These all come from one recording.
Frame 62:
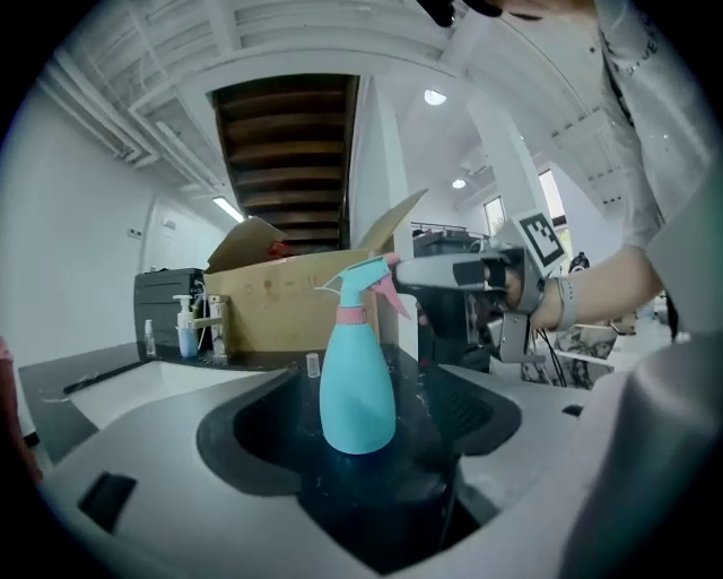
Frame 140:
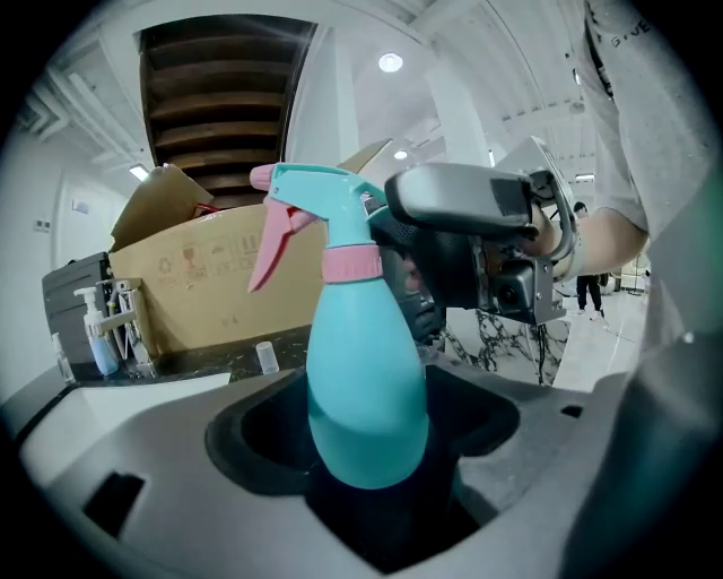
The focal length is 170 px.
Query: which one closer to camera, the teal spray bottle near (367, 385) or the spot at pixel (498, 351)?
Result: teal spray bottle near (367, 385)
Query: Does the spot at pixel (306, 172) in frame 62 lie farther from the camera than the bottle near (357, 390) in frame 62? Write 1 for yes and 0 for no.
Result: 1
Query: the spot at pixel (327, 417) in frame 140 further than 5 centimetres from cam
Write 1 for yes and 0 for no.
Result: 1
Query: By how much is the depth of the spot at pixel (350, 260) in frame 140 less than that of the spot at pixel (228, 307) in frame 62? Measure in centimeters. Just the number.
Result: 34.2
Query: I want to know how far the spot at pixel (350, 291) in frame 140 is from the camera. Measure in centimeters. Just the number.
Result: 7.1
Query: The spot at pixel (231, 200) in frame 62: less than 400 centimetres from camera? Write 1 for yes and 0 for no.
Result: 1
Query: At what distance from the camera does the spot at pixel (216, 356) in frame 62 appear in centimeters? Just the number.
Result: 36.2
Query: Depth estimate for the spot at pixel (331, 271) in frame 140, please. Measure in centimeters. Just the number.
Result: 7.4
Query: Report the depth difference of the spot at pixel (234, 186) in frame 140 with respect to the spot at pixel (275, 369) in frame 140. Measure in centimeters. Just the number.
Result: 119.3
